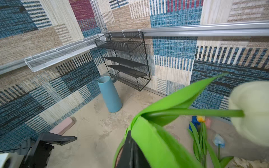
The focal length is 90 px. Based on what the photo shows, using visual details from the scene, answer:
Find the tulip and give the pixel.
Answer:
[254, 101]

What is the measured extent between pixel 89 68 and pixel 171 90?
63.2 cm

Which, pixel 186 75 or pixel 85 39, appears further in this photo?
pixel 85 39

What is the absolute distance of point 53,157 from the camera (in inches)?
18.64

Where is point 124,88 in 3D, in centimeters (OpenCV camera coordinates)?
(-7.3, 4.6, 78.9)

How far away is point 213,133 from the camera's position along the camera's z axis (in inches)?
16.38

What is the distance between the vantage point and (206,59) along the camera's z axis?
39.9 cm

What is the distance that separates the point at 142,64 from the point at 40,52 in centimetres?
60.4

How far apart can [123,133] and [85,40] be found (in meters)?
0.618

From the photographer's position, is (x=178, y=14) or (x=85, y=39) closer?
(x=178, y=14)

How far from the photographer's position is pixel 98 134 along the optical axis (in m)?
0.520

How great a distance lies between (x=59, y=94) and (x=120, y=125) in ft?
1.561

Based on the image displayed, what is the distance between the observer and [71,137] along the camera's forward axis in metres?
0.257

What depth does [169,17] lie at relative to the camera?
1.334 feet

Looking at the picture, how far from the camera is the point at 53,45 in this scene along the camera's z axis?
0.566m

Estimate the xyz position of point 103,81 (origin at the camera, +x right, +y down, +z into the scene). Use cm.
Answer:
(-17.0, -0.9, 55.2)

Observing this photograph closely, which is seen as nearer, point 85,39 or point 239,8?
point 239,8

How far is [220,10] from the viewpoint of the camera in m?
0.300
